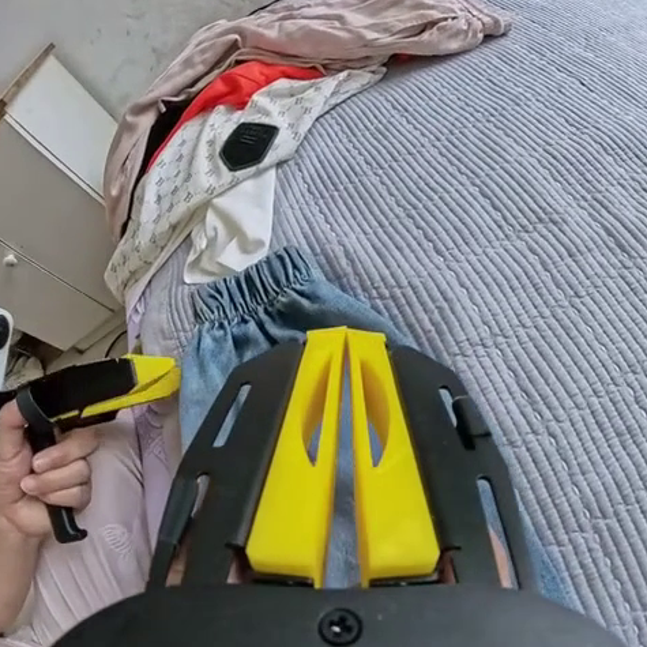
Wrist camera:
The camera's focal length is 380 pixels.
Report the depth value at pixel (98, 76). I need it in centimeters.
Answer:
86.7
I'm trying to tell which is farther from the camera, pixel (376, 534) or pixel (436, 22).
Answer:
pixel (436, 22)
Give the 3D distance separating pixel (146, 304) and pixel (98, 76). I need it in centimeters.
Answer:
95.2
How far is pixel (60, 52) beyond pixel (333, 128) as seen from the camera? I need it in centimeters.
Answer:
38.2
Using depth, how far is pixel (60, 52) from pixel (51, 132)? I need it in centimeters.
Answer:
40.1
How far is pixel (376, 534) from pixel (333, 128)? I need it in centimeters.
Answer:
40.2
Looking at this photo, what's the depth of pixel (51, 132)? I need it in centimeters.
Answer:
63.7
